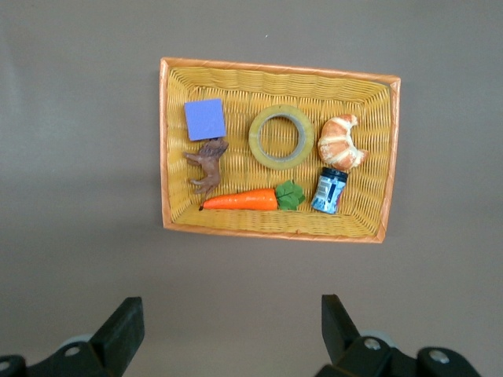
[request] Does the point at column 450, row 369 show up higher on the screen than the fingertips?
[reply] No.
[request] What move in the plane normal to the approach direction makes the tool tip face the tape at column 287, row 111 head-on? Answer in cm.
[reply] The horizontal and vertical correction to target the tape at column 287, row 111 is 7.1 cm to the right and 14.9 cm up.
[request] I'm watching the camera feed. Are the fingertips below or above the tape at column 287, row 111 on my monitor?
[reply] In the picture, the fingertips are below the tape at column 287, row 111.
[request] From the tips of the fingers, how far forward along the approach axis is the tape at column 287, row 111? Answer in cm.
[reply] To be level with the tape at column 287, row 111, the gripper must still advance 36.2 cm.
